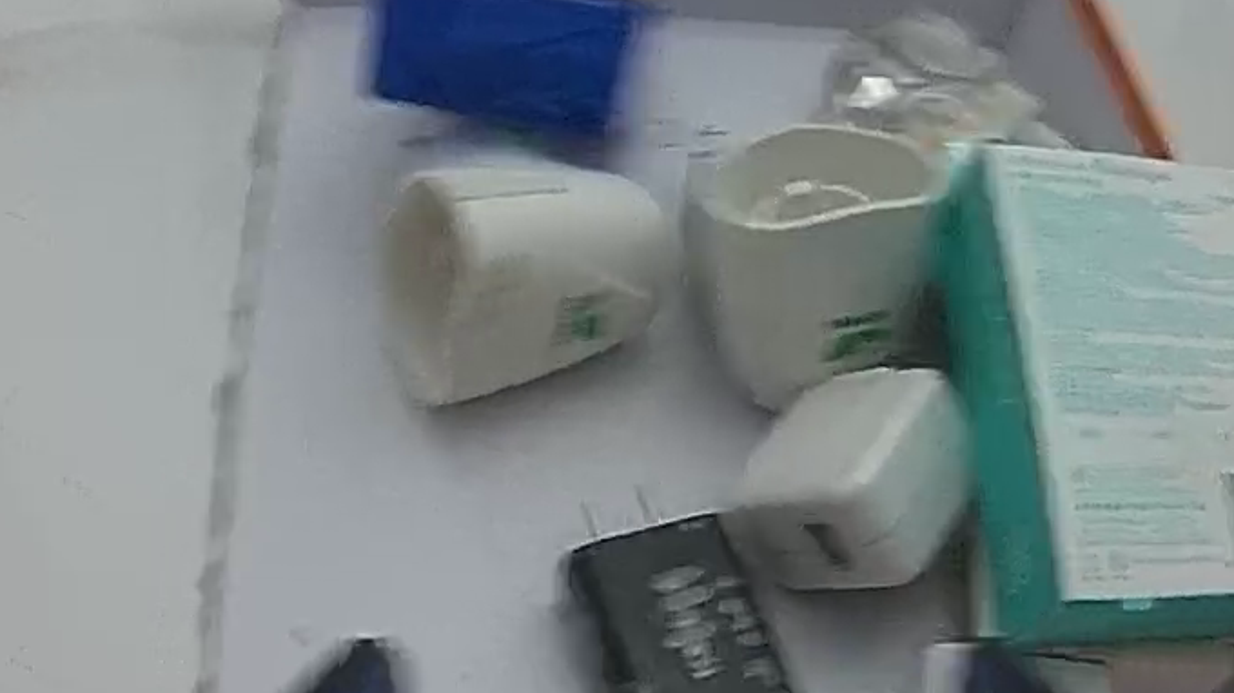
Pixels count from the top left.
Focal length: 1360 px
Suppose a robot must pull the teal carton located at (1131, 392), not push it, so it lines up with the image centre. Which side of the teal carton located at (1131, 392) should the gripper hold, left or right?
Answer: left
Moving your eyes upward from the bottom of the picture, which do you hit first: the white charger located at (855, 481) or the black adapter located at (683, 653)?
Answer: the black adapter
